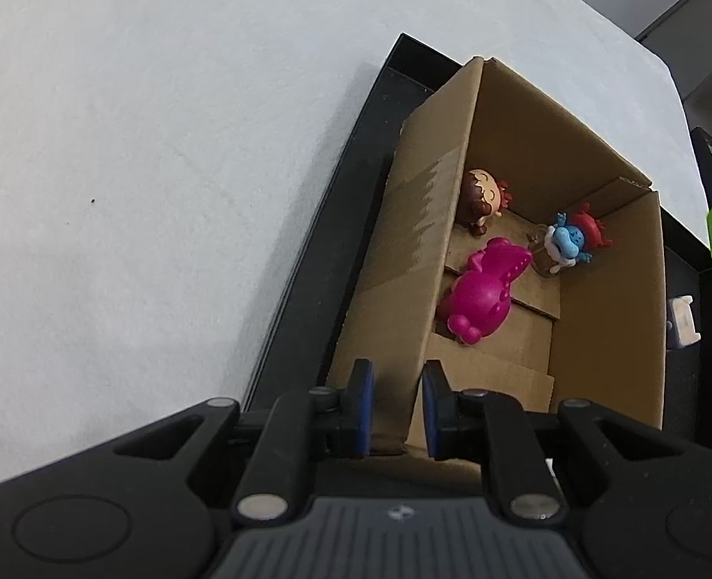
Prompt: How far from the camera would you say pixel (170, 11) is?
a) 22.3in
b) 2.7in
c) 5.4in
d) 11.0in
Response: d

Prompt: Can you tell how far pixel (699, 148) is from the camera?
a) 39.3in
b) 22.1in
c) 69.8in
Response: b

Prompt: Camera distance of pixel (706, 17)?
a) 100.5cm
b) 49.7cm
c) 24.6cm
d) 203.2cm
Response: a

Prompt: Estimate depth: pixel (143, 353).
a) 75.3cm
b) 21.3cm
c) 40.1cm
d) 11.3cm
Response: b

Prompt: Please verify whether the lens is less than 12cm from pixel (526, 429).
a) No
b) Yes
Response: b

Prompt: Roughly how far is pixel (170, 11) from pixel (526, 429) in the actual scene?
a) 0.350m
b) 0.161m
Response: a

